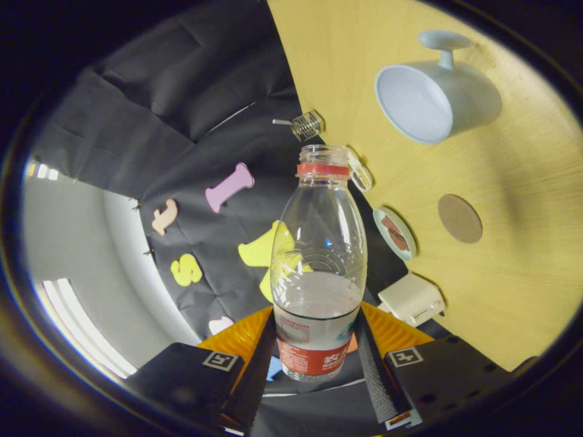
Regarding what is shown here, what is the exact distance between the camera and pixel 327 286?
0.330 ft

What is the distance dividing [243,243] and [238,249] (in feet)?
0.160

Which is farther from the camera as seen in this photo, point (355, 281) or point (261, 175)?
point (261, 175)

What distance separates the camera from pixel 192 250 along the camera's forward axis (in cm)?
106.0

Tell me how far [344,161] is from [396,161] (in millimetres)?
378

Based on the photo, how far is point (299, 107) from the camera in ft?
2.921

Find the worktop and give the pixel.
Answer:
[525,291]

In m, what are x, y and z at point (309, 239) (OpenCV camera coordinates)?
(0.009, 0.012, 0.102)

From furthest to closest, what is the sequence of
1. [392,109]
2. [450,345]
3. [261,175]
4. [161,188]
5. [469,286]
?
[161,188]
[261,175]
[469,286]
[392,109]
[450,345]

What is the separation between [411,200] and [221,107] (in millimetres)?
1085

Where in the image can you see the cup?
(434, 97)

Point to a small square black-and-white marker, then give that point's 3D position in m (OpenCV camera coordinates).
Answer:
[220, 360], at (-0.035, 0.073, 0.063)

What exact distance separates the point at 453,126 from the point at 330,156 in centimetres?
9.9

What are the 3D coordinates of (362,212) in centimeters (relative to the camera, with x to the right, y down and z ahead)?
(27.9, -2.8, 74.6)

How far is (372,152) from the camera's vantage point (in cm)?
48.2

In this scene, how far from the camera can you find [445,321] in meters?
0.538

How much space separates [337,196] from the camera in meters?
0.105

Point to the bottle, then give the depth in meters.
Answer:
(317, 266), 0.101 meters

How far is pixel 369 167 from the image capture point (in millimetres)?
566

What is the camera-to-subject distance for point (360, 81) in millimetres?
294

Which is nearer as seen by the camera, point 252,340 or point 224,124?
point 252,340
